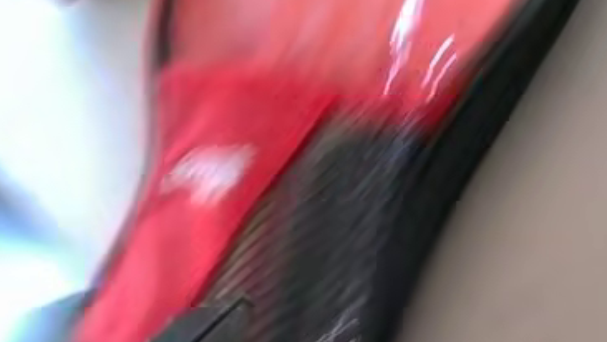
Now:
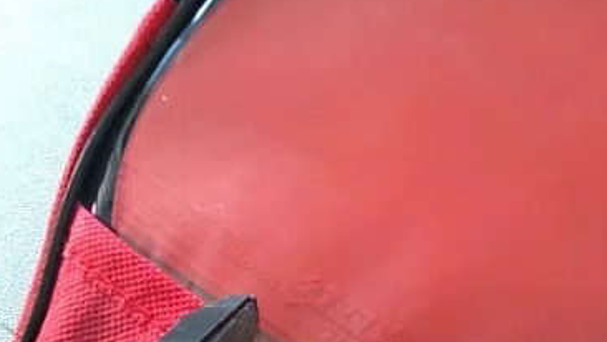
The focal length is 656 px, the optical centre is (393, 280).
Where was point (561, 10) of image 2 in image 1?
out of view
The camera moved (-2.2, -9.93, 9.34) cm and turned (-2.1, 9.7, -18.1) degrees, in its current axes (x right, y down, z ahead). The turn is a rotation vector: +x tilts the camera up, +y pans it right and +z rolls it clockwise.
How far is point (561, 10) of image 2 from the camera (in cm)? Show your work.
Same point in image 1: out of view, so can't triangulate
Estimated depth ≈ 14.7 cm
